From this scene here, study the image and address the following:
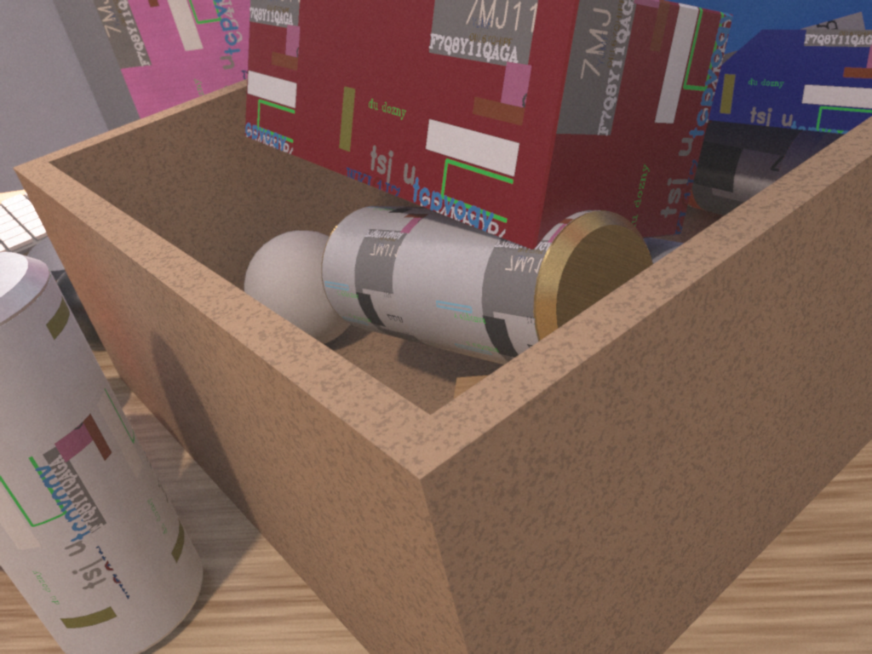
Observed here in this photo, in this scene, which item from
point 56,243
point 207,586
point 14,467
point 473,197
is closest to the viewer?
point 14,467

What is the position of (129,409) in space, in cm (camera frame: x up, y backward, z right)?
(-4.1, -39.6, -15.2)

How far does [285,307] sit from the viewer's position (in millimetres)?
371

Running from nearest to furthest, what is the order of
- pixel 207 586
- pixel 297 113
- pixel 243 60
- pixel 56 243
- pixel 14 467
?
pixel 14 467 < pixel 207 586 < pixel 297 113 < pixel 56 243 < pixel 243 60

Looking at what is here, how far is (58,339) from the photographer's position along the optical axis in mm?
222

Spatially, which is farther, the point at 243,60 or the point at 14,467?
the point at 243,60

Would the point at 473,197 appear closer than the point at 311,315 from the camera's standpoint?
Yes

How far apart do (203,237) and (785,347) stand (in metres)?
0.29

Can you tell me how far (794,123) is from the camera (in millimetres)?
319

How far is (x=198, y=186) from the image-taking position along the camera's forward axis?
400mm

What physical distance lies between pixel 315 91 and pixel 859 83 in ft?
0.67

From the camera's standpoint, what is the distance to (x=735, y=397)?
210 millimetres

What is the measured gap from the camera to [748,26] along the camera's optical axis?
0.32 metres

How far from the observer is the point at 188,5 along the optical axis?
1.699 feet

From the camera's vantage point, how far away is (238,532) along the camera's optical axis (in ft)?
1.02

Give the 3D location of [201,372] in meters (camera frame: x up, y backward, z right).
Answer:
(-0.014, -0.249, -0.073)

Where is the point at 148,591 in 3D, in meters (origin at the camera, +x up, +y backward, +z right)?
(-0.086, -0.260, -0.094)

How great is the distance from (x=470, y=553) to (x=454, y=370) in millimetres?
209

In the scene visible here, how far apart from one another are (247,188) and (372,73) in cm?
15.7

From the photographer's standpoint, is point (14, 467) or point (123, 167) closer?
point (14, 467)

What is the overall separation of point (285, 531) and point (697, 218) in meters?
0.29

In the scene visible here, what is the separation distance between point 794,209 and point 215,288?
0.15 metres

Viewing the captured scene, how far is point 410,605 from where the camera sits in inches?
7.44
